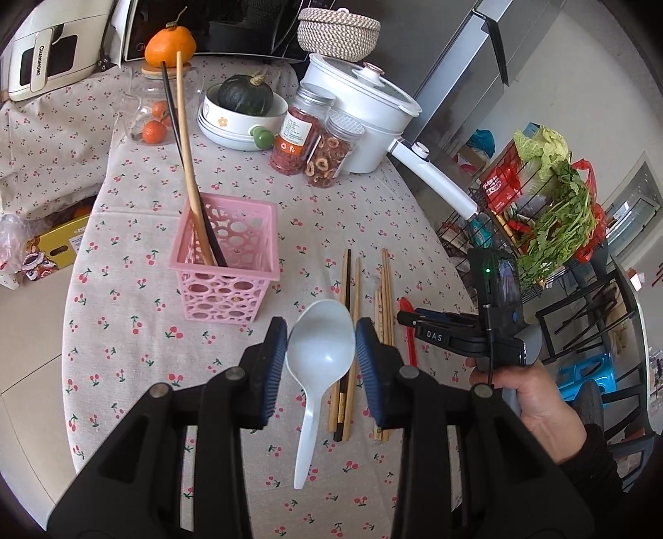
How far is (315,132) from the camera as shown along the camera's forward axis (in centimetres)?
34.4

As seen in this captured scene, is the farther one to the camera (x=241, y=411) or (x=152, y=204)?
(x=152, y=204)

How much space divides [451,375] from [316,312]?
0.933 ft

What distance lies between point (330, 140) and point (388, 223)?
175mm

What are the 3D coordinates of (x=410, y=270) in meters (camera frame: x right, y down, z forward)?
(0.145, 0.015, 0.390)

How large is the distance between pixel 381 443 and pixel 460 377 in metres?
0.16

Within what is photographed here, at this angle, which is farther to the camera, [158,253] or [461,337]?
[158,253]

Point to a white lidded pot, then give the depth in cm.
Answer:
[361,112], 34.9 cm

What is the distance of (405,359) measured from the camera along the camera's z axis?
0.942ft

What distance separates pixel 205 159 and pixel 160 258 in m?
0.18

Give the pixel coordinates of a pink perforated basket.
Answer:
[226, 265]

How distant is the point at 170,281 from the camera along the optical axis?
0.23 m

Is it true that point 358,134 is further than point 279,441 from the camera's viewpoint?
Yes

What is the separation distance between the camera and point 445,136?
2.530 feet

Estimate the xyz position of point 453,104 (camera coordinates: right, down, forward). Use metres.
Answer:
(0.388, -0.455, 0.566)

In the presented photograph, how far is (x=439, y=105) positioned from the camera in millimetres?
509

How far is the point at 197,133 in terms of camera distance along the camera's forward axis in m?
0.37

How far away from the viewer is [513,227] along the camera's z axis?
432mm

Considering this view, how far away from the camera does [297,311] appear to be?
0.27m
